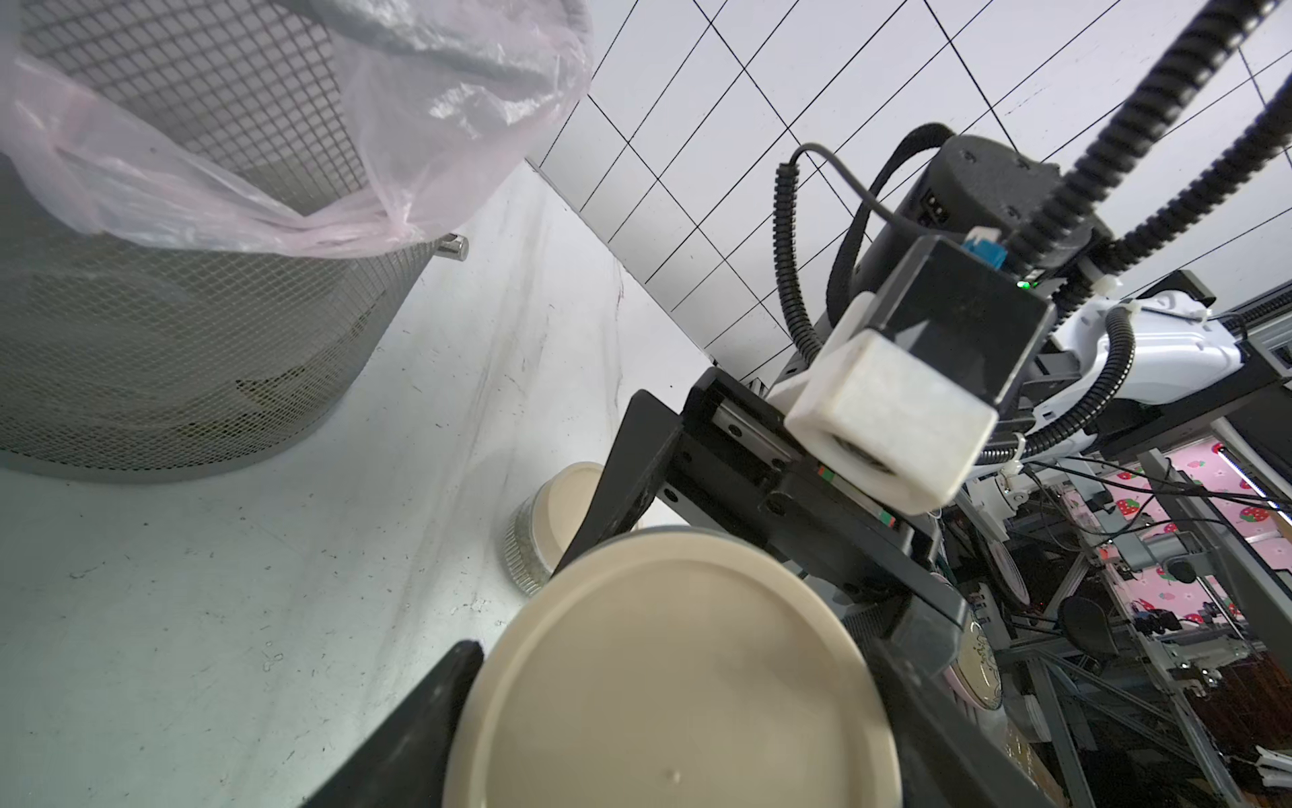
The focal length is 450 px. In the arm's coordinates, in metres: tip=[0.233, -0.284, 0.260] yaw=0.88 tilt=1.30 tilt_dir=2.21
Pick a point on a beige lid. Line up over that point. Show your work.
Beige lid: at (675, 680)
Going straight down, the gripper lands at: (669, 662)
Gap right in the image ≈ -0.005 m
Gap up in the image ≈ -0.005 m
Image right, in the arm's axes = (cos(yaw), sin(yaw)) = (cos(0.88), sin(0.88)) = (0.637, 0.771)
Image up, in the arm's axes = (-sin(yaw), cos(yaw)) = (-0.771, 0.637)
Move = gap right × image right + gap up × image up = -0.005 × (0.637, 0.771) + (-0.005) × (-0.771, 0.637) = (0.001, -0.007) m
New position = tip + move = (0.233, -0.284) + (0.001, -0.007) = (0.234, -0.291) m
Length of the move = √(0.001² + (-0.007)²) = 0.007 m
Lined up already (within 0.02 m)? 0.007 < 0.02, so yes
